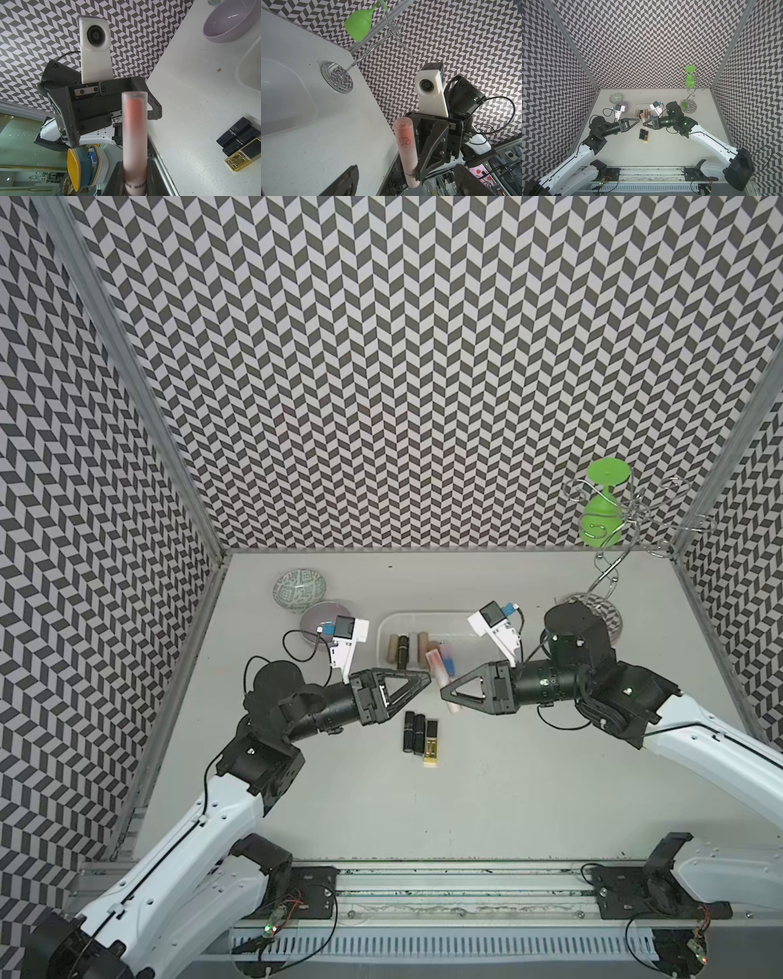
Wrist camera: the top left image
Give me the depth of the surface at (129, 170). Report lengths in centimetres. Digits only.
7.1
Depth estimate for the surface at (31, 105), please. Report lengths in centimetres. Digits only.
57.4
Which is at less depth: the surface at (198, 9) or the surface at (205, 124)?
surface at (205, 124)
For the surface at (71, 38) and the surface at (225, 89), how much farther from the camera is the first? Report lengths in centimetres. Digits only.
19.0
